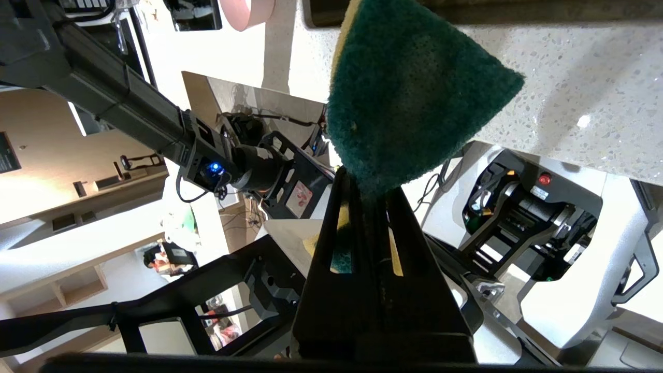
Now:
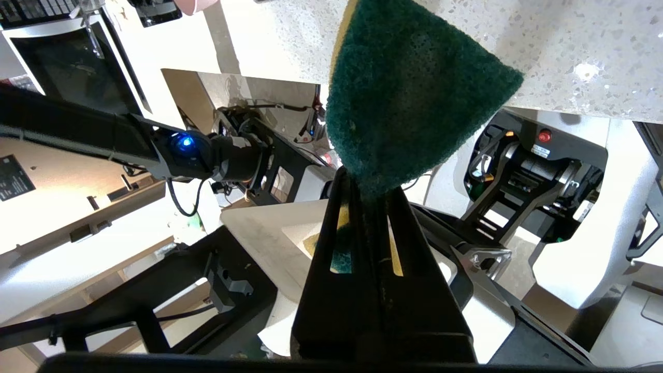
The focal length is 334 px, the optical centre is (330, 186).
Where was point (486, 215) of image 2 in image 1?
[482, 248]
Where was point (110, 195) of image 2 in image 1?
[98, 182]
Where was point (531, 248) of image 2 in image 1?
[519, 284]
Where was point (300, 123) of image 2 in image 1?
[303, 137]
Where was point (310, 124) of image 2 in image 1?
[313, 140]
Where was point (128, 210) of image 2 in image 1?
[116, 202]
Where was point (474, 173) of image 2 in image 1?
[473, 206]
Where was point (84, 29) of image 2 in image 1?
[112, 24]
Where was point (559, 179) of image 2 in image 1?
[554, 221]
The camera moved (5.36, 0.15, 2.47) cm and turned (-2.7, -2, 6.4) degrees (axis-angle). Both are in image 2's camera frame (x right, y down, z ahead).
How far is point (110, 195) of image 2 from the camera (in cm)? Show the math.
Match in image 1: (98, 182)
Lens distortion: small
With the camera's turn undone = (98, 182) rotated by (2.7, 2, -6.4) degrees = (115, 191)
Shift in x = 115 − 110 = 5 px, too small to triangulate
Depth by eye ≈ 307.7 cm
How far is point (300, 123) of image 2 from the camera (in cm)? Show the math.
Match in image 1: (303, 137)
Lens distortion: small
With the camera's turn undone = (303, 137) rotated by (2.7, 2, -6.4) degrees = (308, 124)
Shift in x = 308 − 300 = 8 px, too small to triangulate
Depth by eye ≈ 211.8 cm
